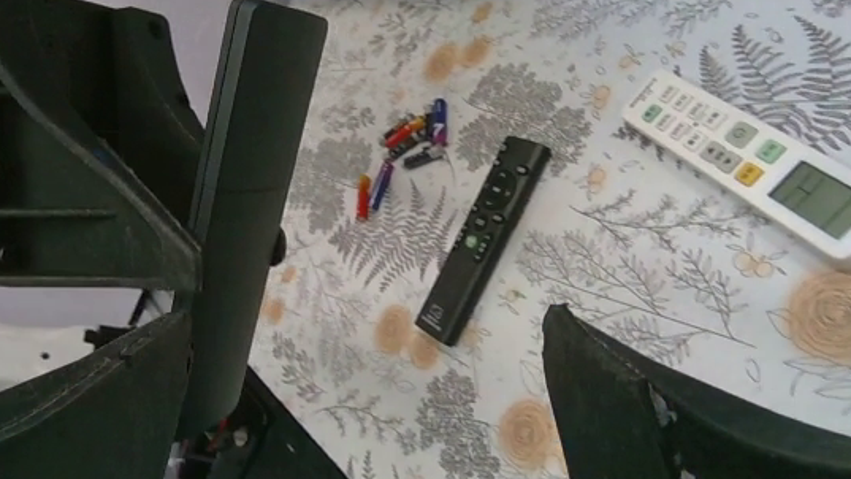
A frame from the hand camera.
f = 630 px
### I need to center on the white remote at (751, 159). Shift left or right?
Right.

### After going 500 millimetres forward, am I still short of the batteries at (400, 148)? Answer yes or no.
No.

### left or right of the jaws: the slim black remote at (485, 237)
Right.

### depth of the slim black remote at (485, 237)
I need it in mm. Roughly is fine. Spell it out.
Four hundred twenty-three millimetres.

### I need to center on the batteries at (400, 148). Shift left or right?
Right.

